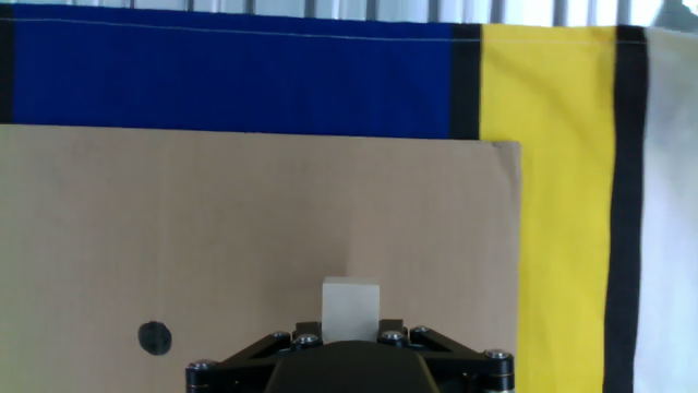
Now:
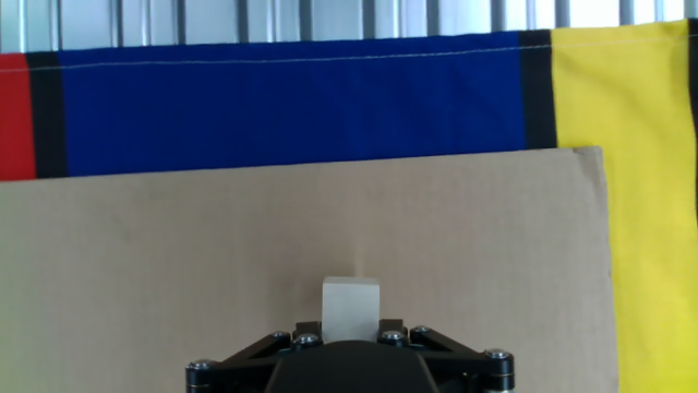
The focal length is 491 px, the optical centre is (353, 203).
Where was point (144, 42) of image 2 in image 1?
[96, 2]
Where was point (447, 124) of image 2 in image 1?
[376, 108]
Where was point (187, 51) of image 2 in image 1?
[133, 14]
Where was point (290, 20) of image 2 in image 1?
out of view
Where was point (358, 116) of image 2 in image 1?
[291, 91]
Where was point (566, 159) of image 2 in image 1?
[486, 152]
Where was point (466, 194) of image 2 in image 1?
[387, 176]
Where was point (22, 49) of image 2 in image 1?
out of view
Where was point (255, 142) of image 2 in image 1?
[190, 107]
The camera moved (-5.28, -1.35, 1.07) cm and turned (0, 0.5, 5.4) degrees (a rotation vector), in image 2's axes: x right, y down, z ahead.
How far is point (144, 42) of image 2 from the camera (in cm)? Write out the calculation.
Match in image 1: (96, 2)
Lens distortion: small
With the camera's turn undone = (96, 2) rotated by (0, -0.5, -5.4) degrees = (73, 26)
Parallax in x = 73 - 144 = -71 px
Pixels from centre = 73 - 353 = -280 px
Depth = (focal length × move right - pixels from centre × move ahead) / parallax = (491 × (-5.28) - (-280) × 1.07) / (-71) = (-2592.48 - (-299.6)) / (-71) = -2292.88 / (-71) = 32.3 cm
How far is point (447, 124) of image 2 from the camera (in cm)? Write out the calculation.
Match in image 1: (376, 108)
Lens distortion: small
With the camera's turn undone = (376, 108) rotated by (0, -0.5, -5.4) degrees = (363, 106)
Parallax in x = 363 - 447 = -84 px
Pixels from centre = 363 - 353 = 10 px
Depth = (focal length × move right - pixels from centre × move ahead) / parallax = (491 × (-5.28) - 10 × 1.07) / (-84) = (-2592.48 - 10.7) / (-84) = -2603.18 / (-84) = 31.0 cm
